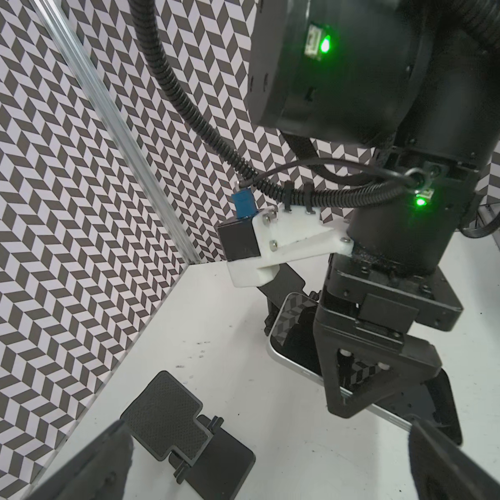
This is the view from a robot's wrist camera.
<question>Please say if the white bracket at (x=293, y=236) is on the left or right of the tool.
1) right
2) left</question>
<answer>1) right</answer>
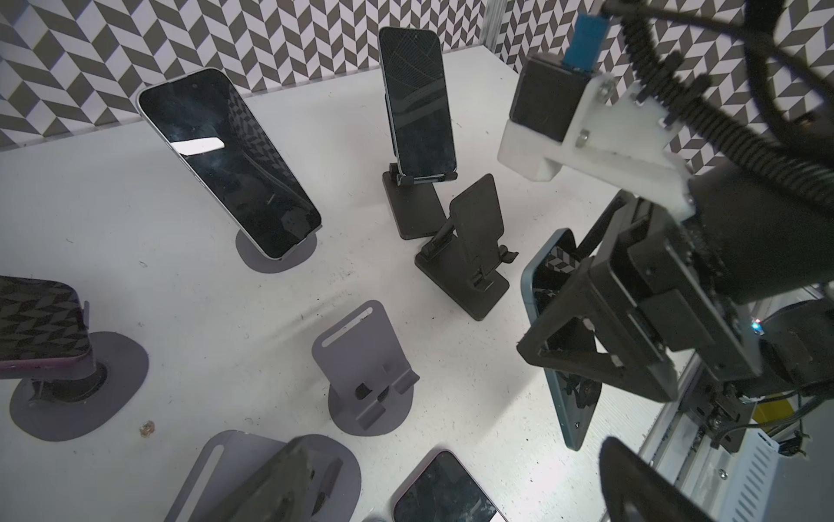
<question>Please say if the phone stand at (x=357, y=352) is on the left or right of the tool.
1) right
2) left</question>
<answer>2) left</answer>
